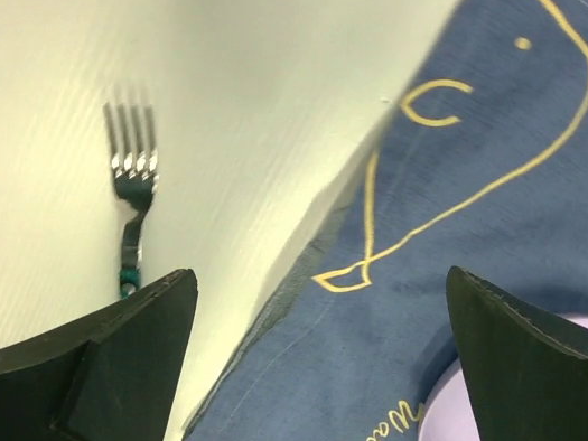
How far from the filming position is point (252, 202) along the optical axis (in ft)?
0.86

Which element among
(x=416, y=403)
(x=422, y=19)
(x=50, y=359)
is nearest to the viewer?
(x=50, y=359)

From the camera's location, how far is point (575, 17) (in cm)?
23.2

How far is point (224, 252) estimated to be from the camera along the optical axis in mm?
275

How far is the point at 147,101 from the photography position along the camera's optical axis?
23.5 centimetres

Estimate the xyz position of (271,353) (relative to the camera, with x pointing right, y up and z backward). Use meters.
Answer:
(-0.015, -0.092, -0.303)

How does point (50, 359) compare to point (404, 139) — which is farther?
point (404, 139)

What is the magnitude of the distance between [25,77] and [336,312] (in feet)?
0.73

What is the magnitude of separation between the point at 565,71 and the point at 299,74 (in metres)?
0.15

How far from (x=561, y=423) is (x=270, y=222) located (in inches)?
8.16

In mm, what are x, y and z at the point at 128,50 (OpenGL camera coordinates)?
(-84, 86, -224)

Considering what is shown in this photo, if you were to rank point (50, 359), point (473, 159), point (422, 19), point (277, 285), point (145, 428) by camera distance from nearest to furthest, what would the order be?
point (50, 359), point (145, 428), point (422, 19), point (473, 159), point (277, 285)

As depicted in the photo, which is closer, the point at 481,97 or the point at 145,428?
the point at 145,428

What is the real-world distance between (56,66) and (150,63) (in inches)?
1.81

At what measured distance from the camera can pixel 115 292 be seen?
0.28 meters

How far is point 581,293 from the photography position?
1.019ft

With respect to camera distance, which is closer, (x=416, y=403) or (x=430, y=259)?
(x=430, y=259)

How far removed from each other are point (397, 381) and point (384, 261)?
107 mm

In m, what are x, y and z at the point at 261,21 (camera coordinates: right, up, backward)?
(-0.016, 0.102, -0.224)

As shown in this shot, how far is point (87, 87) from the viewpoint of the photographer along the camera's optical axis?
0.23m

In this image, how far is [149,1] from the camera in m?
0.22

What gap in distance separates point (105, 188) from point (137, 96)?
5.6 centimetres

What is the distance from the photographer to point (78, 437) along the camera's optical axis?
0.265 ft
